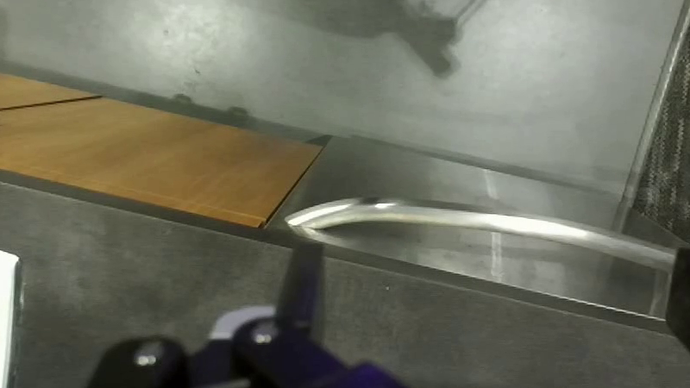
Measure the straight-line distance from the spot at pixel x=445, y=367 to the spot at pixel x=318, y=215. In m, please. Approximately 0.189 m.
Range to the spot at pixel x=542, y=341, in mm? Roughly 544 mm.
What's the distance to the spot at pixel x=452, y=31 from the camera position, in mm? I'd estimate 1367 mm.
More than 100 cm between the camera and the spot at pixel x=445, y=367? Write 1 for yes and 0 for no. 0
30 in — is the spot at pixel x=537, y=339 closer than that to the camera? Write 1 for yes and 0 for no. 1
